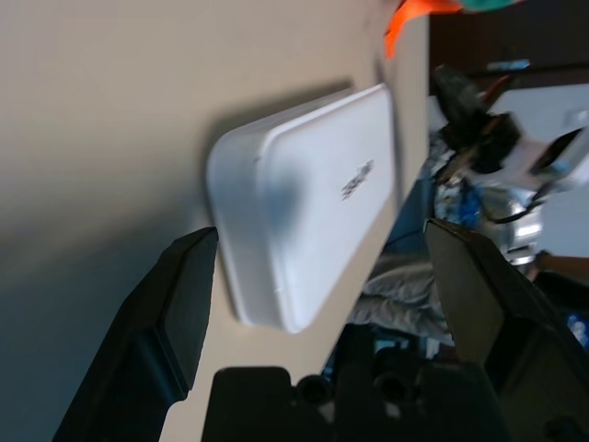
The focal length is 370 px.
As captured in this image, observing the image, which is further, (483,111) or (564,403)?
(483,111)

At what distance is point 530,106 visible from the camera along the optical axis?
91.11 inches

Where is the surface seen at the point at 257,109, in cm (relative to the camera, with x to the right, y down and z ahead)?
(-2.0, -5.7, 17.8)

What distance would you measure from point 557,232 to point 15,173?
3091 mm

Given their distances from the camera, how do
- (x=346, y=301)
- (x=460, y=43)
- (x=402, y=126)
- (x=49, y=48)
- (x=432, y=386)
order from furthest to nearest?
(x=460, y=43) > (x=402, y=126) > (x=346, y=301) > (x=49, y=48) > (x=432, y=386)

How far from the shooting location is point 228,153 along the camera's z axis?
0.447 feet

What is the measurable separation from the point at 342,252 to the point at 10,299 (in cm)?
15.3

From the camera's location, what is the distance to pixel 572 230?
8.200 feet

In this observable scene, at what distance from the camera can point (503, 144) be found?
38.5cm

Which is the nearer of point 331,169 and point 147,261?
point 147,261

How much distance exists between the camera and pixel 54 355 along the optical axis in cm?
9.8

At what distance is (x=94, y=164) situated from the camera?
0.10 m

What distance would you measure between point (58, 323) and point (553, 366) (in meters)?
0.12

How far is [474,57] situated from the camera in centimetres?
208.5

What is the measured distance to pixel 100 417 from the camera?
0.06 meters

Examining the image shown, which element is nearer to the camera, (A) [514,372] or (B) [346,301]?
(A) [514,372]

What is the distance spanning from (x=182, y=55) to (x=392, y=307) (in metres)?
1.24

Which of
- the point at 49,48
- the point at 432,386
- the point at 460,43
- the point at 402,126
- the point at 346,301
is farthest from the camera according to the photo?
the point at 460,43

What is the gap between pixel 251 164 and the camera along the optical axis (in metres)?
0.13

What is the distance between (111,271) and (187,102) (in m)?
0.07

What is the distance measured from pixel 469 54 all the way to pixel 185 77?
2404mm

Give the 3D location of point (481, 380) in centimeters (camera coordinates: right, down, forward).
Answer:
(3.1, 2.6, 6.1)

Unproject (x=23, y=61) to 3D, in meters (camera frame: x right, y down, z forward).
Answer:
(-0.065, -0.039, 0.085)
